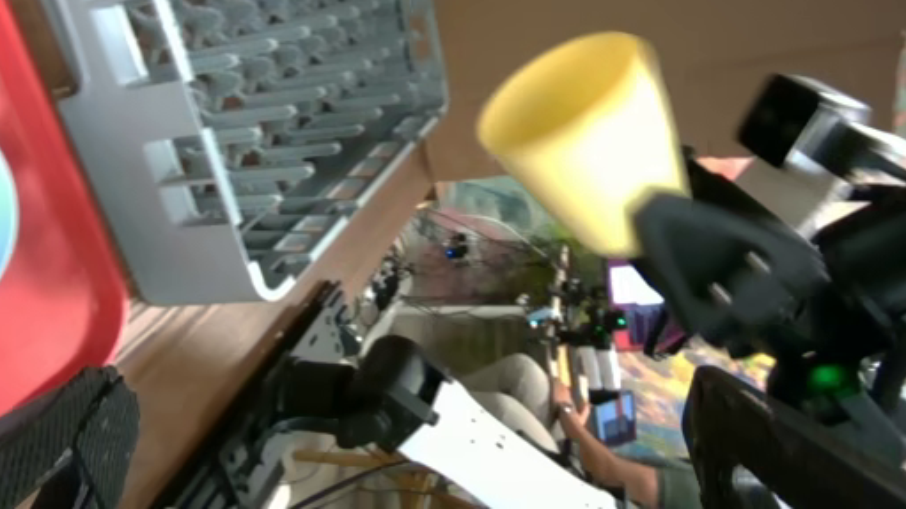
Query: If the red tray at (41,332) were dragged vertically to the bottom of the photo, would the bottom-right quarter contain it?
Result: no
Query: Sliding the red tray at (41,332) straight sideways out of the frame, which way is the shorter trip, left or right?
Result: left
